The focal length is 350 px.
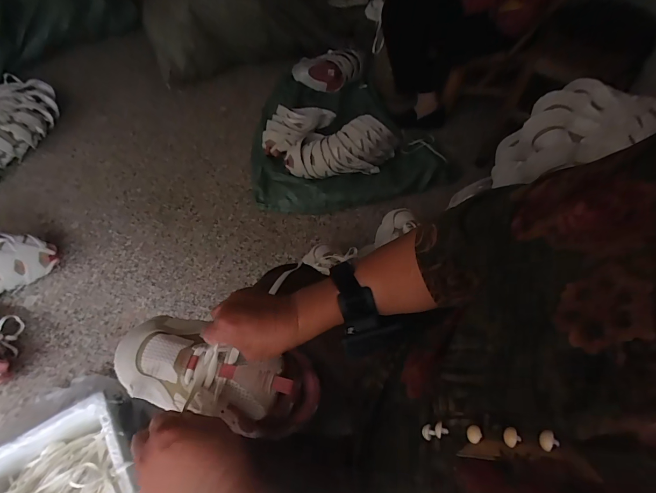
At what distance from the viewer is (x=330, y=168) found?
1127 millimetres

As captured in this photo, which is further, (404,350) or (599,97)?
(599,97)

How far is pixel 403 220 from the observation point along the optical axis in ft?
2.60

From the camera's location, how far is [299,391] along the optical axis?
41.6cm

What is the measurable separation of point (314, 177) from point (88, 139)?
2.991 feet

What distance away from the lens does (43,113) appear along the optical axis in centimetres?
126.2

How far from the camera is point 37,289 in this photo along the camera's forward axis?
94.1cm

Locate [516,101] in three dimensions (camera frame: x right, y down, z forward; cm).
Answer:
(72.6, -55.8, 133.2)

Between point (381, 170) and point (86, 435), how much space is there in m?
1.07

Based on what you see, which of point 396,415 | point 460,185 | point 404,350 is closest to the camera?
point 396,415

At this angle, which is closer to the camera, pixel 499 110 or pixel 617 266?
pixel 617 266

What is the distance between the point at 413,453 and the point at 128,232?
1.06 m

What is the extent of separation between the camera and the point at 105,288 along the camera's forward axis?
0.95 m

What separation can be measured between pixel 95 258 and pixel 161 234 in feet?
0.62

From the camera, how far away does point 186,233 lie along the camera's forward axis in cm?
107.0

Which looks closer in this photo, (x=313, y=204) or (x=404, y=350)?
(x=404, y=350)

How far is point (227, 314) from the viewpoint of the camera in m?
0.35

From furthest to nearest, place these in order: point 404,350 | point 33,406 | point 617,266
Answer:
point 33,406 > point 404,350 > point 617,266

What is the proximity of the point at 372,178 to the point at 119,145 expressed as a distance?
0.97 m

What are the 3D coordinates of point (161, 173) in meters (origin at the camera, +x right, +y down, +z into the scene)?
(-0.593, -0.261, 1.231)

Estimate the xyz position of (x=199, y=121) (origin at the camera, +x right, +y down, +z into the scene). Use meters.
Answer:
(-0.537, -0.519, 1.441)

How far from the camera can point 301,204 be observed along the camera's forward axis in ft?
3.64

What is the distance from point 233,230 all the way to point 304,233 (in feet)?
0.74
